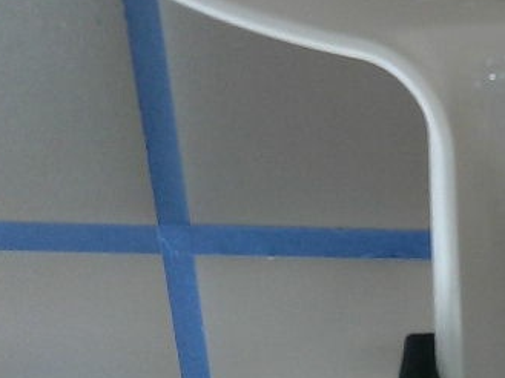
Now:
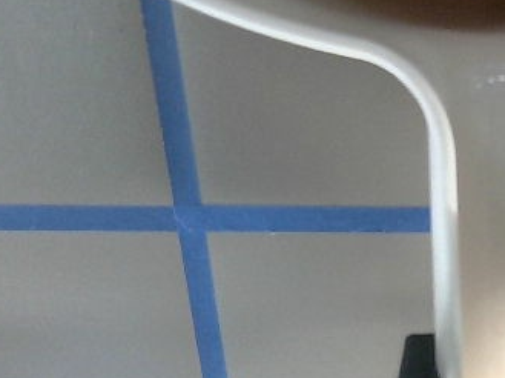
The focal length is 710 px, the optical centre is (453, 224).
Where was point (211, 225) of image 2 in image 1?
[199, 247]
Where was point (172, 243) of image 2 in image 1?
[156, 267]
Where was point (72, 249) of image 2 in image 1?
[41, 272]
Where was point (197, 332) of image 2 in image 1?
[182, 367]
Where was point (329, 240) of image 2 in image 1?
[335, 266]
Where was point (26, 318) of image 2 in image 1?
out of view
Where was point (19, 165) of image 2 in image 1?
out of view
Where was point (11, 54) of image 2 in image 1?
out of view
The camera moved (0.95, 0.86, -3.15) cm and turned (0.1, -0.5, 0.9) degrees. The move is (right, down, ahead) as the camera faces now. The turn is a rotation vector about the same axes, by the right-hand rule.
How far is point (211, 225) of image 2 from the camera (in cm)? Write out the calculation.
Same point in image 1: (199, 247)
Lens distortion: small
Corrected for the turn = (199, 247) rotated by (-0.1, 0.5, -0.9) degrees = (206, 252)
Shift in y = 252 - 225 = 27 px
Pixels from centre = 252 - 224 = 28 px
Depth = (focal length × move down - pixels from centre × move ahead) / shift = (710 × 0.86 - 28 × (-3.15)) / 27 = (610.6 - (-88.2)) / 27 = 698.8 / 27 = 25.9 cm
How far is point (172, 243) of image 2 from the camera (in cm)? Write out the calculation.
Same point in image 1: (156, 267)
Lens distortion: small
Corrected for the turn = (156, 267) rotated by (-0.1, 0.5, -0.9) degrees = (164, 273)
Shift in y = 273 - 243 = 30 px
Pixels from centre = 273 - 224 = 49 px
Depth = (focal length × move down - pixels from centre × move ahead) / shift = (710 × 0.86 - 49 × (-3.15)) / 30 = (610.6 - (-154.35)) / 30 = 764.95 / 30 = 25.5 cm
